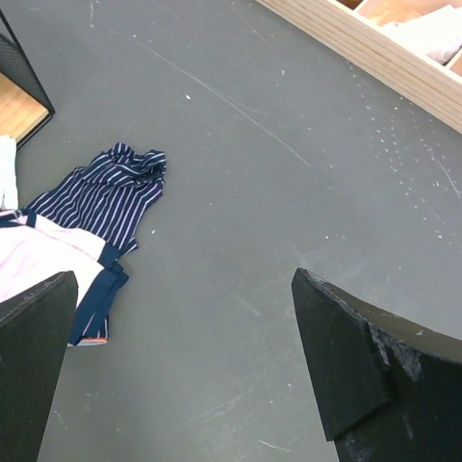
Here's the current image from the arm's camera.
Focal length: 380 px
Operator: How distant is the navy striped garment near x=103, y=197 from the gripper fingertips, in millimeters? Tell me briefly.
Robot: Something like 221 mm.
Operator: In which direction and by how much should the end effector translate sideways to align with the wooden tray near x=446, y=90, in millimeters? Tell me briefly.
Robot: For the wooden tray near x=446, y=90: 265 mm right.
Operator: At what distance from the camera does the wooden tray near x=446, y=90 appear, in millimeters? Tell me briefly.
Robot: Around 376 mm.
